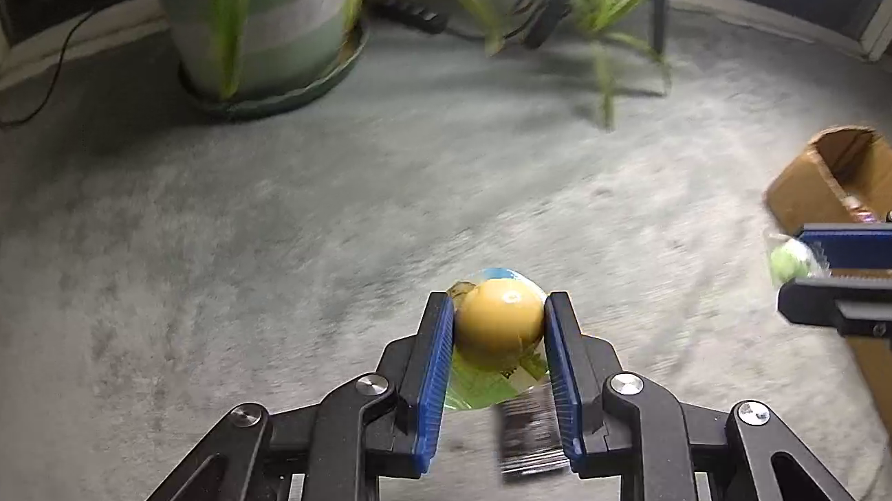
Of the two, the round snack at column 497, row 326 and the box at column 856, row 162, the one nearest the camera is the round snack.
